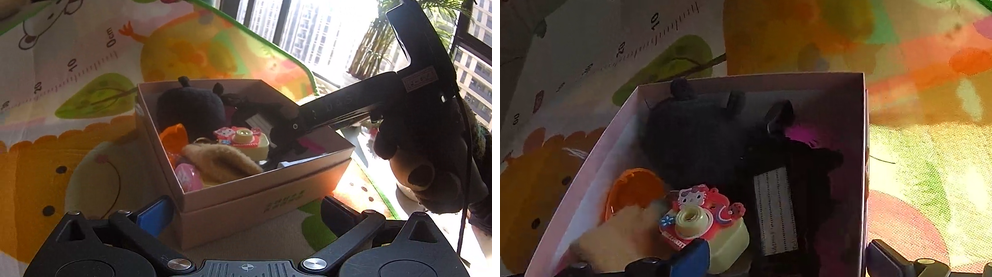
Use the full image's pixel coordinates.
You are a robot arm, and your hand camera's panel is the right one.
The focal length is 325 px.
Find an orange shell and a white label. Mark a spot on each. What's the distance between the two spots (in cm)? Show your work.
Orange shell: at (633, 196), depth ≈ 19.0 cm
White label: at (777, 217), depth ≈ 18.2 cm
Offset in the image plane ≈ 9.2 cm
Depth offset = 19.0 - 18.2 = 0.8 cm
Distance = sqrt(offset in the image plane^2 + depth offset^2) = sqrt(9.2^2 + 0.8^2) = 9.2 cm
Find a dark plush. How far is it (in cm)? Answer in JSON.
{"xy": [699, 134], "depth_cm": 21.5}
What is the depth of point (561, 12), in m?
0.590
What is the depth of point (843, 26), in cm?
30.3
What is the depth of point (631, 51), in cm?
48.5
